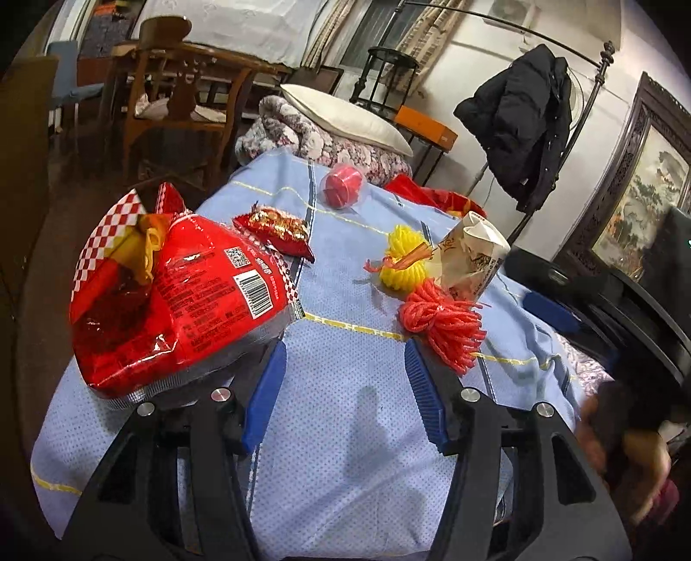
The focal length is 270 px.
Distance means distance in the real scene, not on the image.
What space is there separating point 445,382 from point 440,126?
1.530m

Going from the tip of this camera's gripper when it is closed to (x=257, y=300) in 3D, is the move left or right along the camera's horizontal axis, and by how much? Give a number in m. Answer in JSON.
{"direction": "left", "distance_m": 0.037}

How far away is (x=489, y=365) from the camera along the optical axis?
0.641ft

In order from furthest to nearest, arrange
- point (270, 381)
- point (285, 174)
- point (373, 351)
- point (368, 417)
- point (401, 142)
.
point (401, 142) > point (285, 174) > point (373, 351) > point (368, 417) > point (270, 381)

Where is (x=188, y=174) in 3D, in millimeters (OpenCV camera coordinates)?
(-762, -494, 1053)

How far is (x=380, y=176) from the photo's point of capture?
1.149 metres

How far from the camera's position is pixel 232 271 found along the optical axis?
104 millimetres

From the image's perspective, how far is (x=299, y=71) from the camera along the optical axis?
2331 millimetres

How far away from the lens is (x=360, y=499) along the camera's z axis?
0.281ft

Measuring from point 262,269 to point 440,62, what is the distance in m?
2.140

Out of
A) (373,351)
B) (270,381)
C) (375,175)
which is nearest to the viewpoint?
(270,381)

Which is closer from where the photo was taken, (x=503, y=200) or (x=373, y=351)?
(x=373, y=351)

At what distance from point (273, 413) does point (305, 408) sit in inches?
0.64

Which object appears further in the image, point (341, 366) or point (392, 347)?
point (392, 347)

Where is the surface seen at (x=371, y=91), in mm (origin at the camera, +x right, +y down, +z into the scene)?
(194, -1453, 1717)

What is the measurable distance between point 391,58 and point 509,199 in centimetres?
123.0

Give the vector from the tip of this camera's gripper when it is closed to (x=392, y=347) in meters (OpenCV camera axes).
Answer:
(0.031, 0.013, 0.041)

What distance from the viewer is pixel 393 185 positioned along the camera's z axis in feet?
3.665

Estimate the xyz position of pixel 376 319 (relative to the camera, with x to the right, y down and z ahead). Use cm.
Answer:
(2.2, 3.0, 18.7)

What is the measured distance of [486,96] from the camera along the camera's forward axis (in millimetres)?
688

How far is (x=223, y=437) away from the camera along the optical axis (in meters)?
0.055

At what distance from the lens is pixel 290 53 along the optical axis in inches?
85.11

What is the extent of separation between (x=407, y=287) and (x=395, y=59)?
1.914 metres

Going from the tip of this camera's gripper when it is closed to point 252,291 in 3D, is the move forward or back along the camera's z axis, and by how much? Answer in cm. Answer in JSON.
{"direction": "back", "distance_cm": 2.4}

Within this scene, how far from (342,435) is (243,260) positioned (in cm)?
9.3

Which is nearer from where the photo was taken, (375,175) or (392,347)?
(392,347)

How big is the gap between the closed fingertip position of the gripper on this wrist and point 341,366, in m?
0.021
